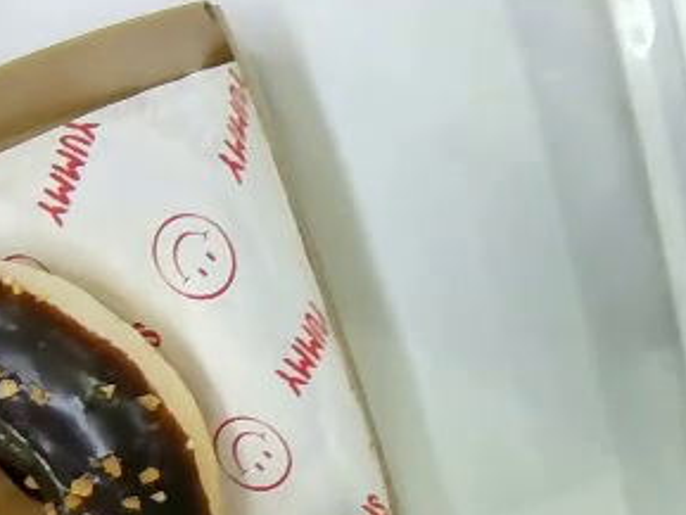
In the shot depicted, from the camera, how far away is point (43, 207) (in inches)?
6.71

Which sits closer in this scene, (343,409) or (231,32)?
(231,32)

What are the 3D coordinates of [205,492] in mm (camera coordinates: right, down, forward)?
(-28, 45, 163)

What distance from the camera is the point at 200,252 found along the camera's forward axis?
0.543 feet

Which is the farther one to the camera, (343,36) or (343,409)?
(343,409)

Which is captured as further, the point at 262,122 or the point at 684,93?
the point at 262,122

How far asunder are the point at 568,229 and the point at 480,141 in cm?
2.2

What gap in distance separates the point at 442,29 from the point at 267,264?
5.5cm

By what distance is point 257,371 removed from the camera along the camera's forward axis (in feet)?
0.567

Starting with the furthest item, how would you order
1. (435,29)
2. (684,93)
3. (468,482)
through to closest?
1. (468,482)
2. (435,29)
3. (684,93)

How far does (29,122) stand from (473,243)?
0.283 feet

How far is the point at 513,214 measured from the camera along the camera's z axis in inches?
5.84

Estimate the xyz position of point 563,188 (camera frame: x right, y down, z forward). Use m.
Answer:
(0.038, -0.012, 0.144)

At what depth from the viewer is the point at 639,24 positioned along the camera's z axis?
0.389ft

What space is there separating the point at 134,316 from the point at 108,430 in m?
0.029

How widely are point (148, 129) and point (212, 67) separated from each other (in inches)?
0.71

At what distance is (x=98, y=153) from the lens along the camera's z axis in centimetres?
16.2

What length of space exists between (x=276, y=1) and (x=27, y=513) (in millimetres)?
120

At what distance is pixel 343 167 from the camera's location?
0.502 feet

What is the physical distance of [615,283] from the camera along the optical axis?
14.7 cm

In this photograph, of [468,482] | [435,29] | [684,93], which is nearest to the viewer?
[684,93]

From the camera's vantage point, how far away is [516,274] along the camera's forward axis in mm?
152

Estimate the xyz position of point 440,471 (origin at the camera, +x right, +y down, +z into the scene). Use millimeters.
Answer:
(19, 43, 169)
